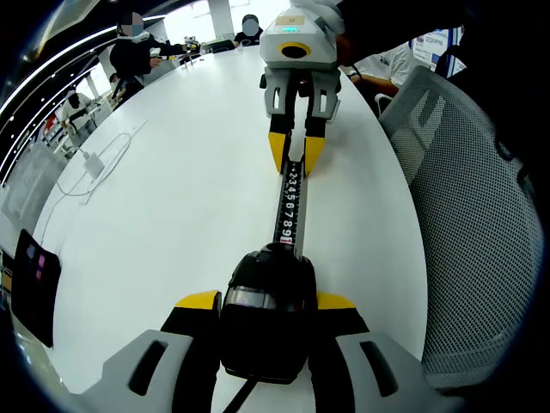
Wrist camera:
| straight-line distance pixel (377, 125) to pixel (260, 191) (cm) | 26.4 |
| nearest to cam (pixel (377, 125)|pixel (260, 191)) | pixel (260, 191) |
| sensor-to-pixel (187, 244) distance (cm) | 17.9 |
